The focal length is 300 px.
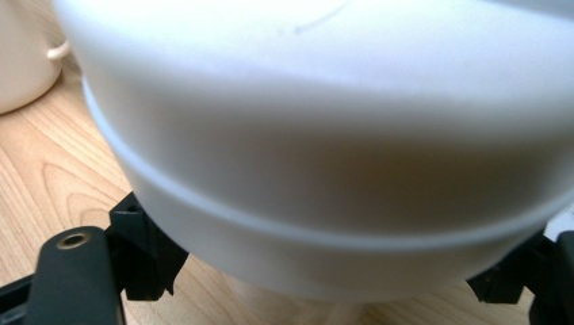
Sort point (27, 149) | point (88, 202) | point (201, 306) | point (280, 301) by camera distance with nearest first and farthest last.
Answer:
point (280, 301) < point (201, 306) < point (88, 202) < point (27, 149)

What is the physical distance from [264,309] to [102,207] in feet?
0.330

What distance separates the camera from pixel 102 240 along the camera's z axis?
2.56 inches

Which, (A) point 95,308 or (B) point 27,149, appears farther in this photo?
(B) point 27,149

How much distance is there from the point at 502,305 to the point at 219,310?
0.107 meters

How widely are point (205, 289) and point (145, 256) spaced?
58 mm

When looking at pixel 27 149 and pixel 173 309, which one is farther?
pixel 27 149

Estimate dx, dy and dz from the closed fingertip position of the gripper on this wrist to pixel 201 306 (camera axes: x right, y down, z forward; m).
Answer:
(-0.044, 0.052, 0.007)

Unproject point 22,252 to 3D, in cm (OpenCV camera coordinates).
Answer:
(-11.8, 4.1, 13.1)

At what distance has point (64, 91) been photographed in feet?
0.657

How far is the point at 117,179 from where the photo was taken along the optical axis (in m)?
0.157

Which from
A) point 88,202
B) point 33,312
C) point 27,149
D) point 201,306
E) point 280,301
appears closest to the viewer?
point 33,312

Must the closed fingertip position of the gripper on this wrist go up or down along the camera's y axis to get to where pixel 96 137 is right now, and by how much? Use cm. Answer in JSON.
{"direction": "up", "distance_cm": 2.1}

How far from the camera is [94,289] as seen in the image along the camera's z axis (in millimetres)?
53

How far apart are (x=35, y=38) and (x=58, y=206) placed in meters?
0.114

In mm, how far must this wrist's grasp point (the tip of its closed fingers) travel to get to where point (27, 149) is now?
168

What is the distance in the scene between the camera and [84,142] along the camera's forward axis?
0.563ft

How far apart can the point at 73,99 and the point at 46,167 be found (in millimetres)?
58

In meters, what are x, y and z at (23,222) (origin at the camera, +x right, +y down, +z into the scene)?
(-0.126, 0.029, 0.140)

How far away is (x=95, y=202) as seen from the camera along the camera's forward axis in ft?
0.484

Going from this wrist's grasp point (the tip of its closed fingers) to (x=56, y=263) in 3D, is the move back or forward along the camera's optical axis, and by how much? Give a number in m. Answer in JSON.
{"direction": "back", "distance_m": 0.055}

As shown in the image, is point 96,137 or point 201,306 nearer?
point 201,306

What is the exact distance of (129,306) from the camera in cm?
11.5

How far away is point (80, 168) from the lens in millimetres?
160

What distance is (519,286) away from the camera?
75mm

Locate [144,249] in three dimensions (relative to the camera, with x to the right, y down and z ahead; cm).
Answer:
(-3.5, 2.2, 7.3)
